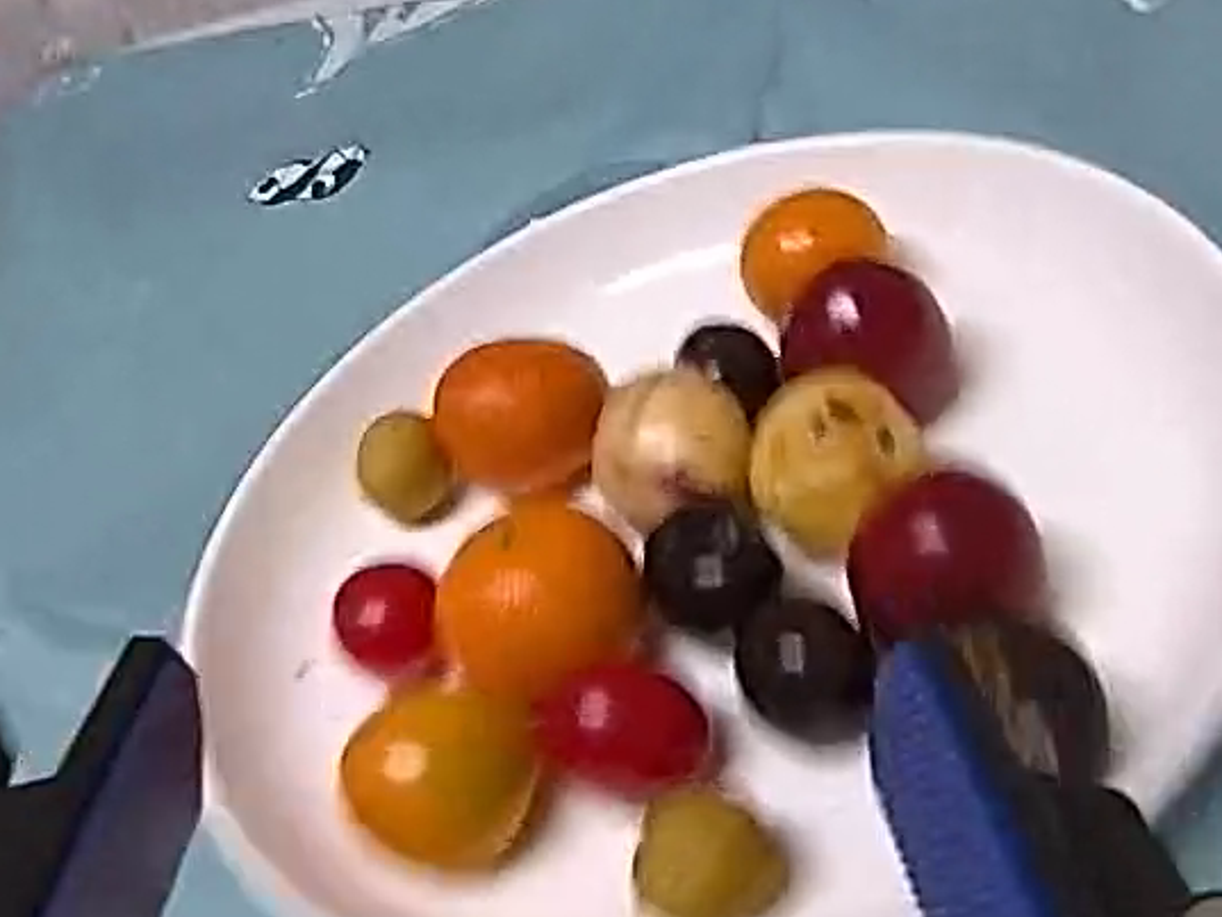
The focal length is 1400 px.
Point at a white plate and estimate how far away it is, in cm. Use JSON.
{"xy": [1129, 397], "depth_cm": 29.7}
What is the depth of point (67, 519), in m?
0.432
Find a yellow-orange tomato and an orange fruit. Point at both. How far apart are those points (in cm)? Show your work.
Yellow-orange tomato: pixel (799, 233), depth ≈ 34.7 cm
Orange fruit: pixel (535, 592), depth ≈ 28.2 cm
Difference across the image ≈ 10.1 cm
Depth difference = 34.7 − 28.2 = 6.5 cm
Distance = √(difference across the image² + depth difference²) = √(10.1² + 6.5²) = 12.0 cm
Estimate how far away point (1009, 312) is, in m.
0.335
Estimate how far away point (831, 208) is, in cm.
35.0
